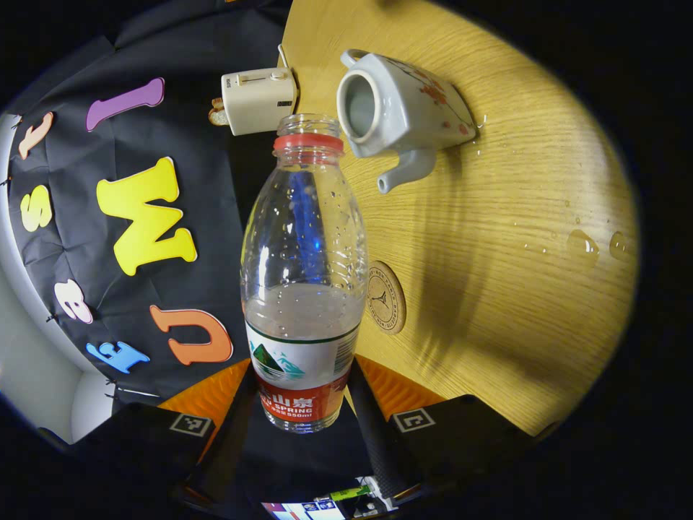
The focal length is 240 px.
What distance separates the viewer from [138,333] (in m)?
0.54

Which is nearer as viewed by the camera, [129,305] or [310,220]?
[310,220]

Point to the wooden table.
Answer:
(508, 304)

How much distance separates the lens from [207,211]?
0.52 metres

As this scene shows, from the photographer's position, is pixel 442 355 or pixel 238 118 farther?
pixel 238 118

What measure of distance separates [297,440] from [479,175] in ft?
2.94

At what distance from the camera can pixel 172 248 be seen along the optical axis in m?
0.52

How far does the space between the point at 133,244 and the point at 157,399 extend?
33.22 inches

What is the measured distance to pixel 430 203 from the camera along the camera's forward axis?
18.9cm

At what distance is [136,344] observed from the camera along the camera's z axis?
0.54 metres

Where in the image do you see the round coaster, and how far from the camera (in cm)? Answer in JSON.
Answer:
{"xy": [386, 298], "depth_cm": 29.6}

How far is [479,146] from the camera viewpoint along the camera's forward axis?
119mm

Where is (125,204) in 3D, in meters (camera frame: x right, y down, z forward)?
(-0.630, -0.201, 0.421)

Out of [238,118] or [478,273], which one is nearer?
[478,273]

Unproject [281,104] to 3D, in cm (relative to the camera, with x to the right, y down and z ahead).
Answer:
(-10.5, -34.4, 33.8)

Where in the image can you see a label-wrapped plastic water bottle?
[303, 289]

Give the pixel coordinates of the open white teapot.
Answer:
(399,107)

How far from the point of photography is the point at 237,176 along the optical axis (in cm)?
52.5

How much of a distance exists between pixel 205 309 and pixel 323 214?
26.75 inches

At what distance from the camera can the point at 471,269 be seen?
0.16 m

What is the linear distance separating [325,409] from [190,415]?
0.08 meters
